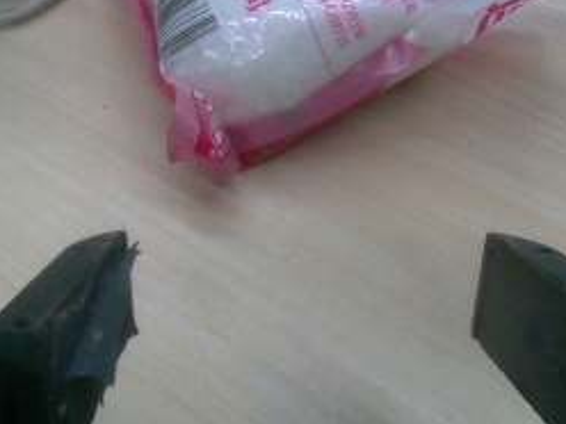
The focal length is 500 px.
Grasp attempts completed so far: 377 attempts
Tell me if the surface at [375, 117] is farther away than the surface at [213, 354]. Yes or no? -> yes
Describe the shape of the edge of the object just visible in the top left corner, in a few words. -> Curved, like part of a circle
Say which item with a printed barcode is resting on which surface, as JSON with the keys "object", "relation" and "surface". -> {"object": "plastic bag", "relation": "on", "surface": "light wood-grain tabletop"}
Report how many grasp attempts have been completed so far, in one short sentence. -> So far, 377 grasp attempts have been completed.
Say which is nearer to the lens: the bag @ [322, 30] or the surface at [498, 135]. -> bag @ [322, 30]
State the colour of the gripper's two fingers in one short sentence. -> The gripper's fingers are dark grey, almost black.
